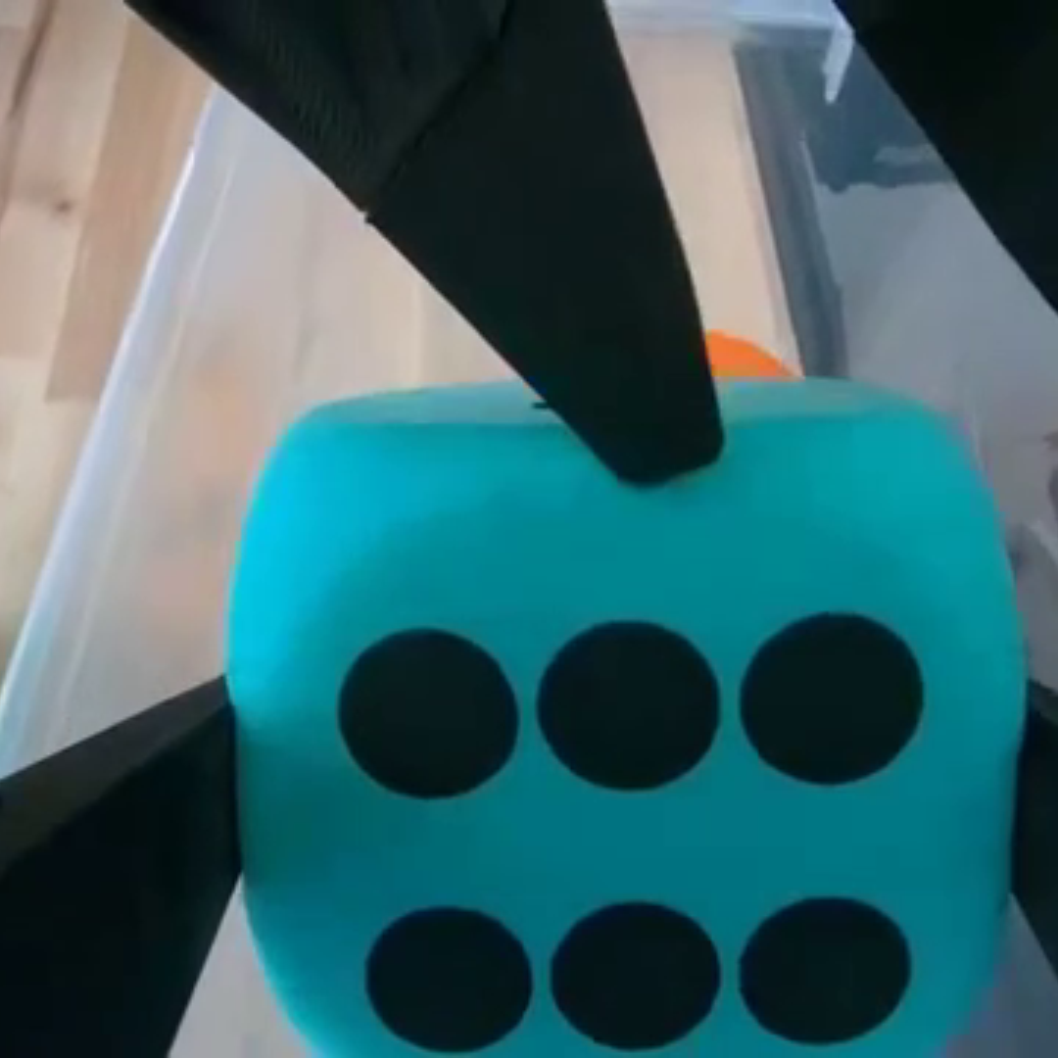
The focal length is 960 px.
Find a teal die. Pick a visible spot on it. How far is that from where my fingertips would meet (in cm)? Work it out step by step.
Where the fingertips would meet: pixel (620, 702), depth ≈ 11.0 cm
Teal die: pixel (630, 733), depth ≈ 9.0 cm
Ahead = object depth - fingertip depth = 9.0 - 11.0 = -2.0 cm
Right of the fingertips ≈ -0.1 cm
Down from the fingertips ≈ 0.0 cm
Straight-line distance = √(ahead² + right² + down²) = √((-2.0)² + (-0.1)² + 0.0²) = 2.0 cm
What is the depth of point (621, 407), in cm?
8.1
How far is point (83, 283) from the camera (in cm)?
36.0
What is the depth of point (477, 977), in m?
0.094
